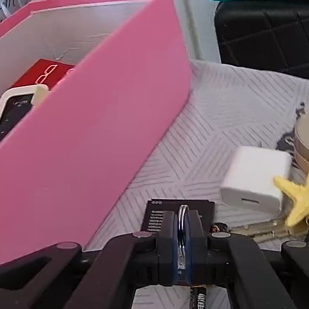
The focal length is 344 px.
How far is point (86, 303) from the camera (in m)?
0.062
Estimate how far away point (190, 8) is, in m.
1.057
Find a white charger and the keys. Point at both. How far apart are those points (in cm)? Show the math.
White charger: pixel (253, 176), depth ~ 22.7 cm
Keys: pixel (263, 229), depth ~ 21.9 cm
Offset in the image plane ~ 3.6 cm
Depth offset = 22.7 - 21.9 = 0.8 cm
Distance = sqrt(offset in the image plane**2 + depth offset**2) = sqrt(3.6**2 + 0.8**2) = 3.7 cm
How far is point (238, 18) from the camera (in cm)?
77.5
